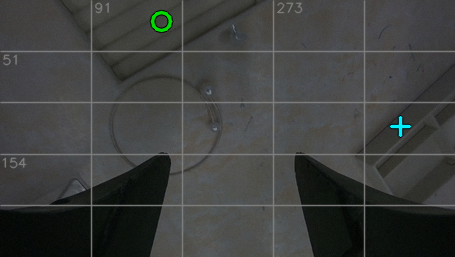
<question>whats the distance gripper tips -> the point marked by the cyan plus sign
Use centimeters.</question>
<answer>27.0 centimetres</answer>
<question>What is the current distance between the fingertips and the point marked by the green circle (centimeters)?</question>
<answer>13.1 centimetres</answer>
